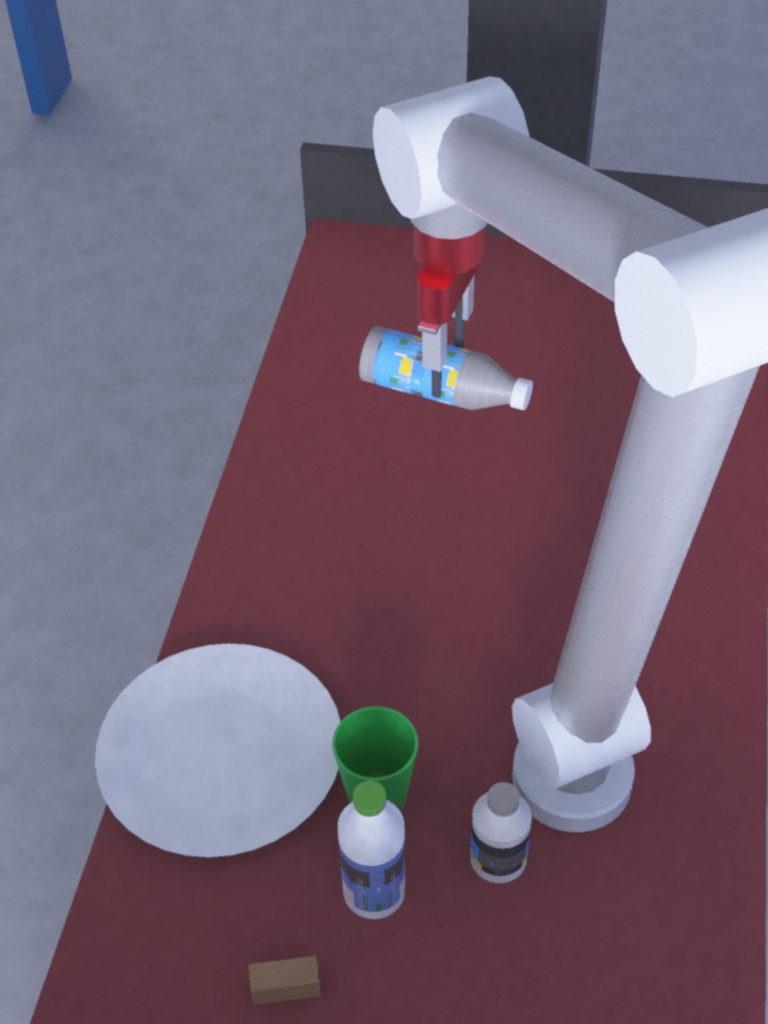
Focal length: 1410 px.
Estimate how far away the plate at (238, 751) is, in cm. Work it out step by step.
Physical size ≈ 25.5 cm
Opposite edges: (96, 745), (333, 755)
Size in pixels = sqrt((333 - 96)^2 + (755 - 745)^2) = 237 px
Distance from the camera = focal length * physical size / size in pixels = 1410 * 25.5 / 237 = 151.7 cm
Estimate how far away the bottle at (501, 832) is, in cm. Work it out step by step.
Physical size ≈ 5.5 cm
Opposite edges: (472, 830), (529, 834)
Size in pixels = sqrt((529 - 472)^2 + (834 - 830)^2) = 57 px
Distance from the camera = focal length * physical size / size in pixels = 1410 * 5.5 / 57 = 136.1 cm
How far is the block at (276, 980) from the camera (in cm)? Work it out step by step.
Physical size ≈ 6.4 cm
Opposite edges: (250, 984), (318, 976)
Size in pixels = sqrt((318 - 250)^2 + (984 - 976)^2) = 68 px
Distance from the camera = focal length * physical size / size in pixels = 1410 * 6.4 / 68 = 132.7 cm
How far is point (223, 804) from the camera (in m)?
1.481
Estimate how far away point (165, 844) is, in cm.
143.1
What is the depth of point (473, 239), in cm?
125.6
